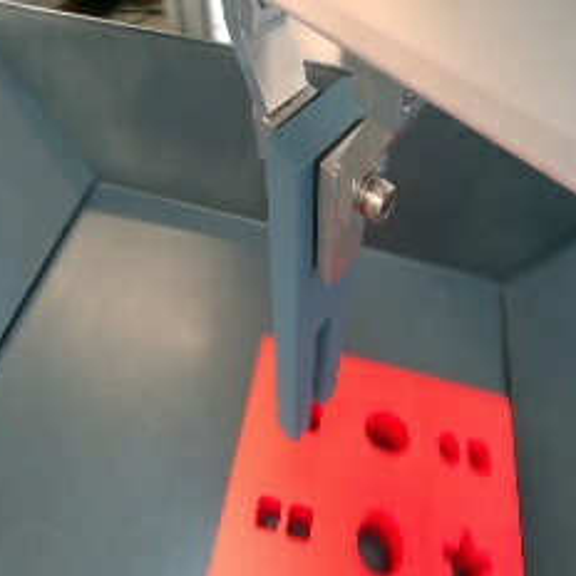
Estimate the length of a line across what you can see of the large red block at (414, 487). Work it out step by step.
Real size ≈ 23.1 cm
Edge pixels: (229, 487), (515, 487)
Apparent size = 515 - 229 = 286 px
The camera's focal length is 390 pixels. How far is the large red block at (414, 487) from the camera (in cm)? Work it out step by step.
Depth = focal length * real size / apparent size = 390 * 23.1 / 286 = 31.5 cm
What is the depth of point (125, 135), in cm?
46.6
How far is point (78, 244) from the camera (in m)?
0.47
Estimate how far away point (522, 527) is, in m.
0.34
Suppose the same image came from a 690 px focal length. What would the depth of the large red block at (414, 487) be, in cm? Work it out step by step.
Depth = focal length * real size / apparent size = 690 * 23.1 / 286 = 55.7 cm
